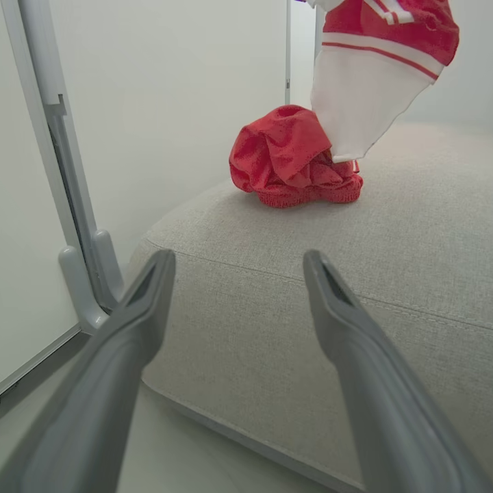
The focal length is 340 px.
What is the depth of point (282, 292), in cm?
33.1
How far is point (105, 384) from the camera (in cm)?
6.7
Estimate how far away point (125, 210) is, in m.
0.752
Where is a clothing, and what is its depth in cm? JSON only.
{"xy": [281, 166], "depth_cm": 37.3}
